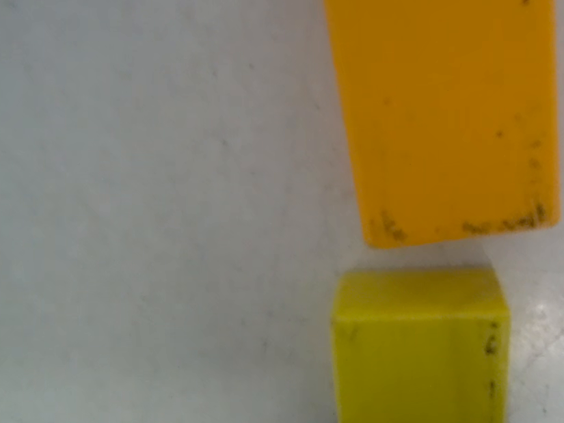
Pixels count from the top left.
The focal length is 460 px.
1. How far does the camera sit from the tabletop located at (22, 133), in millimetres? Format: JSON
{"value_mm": 84}
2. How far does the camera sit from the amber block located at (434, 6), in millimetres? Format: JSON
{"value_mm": 52}
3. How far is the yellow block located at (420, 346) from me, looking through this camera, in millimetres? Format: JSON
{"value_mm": 69}
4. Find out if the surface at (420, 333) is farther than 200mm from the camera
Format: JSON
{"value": false}
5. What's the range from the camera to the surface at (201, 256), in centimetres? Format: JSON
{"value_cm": 8.7}
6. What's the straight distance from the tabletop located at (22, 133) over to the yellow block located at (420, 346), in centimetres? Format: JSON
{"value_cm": 6.8}
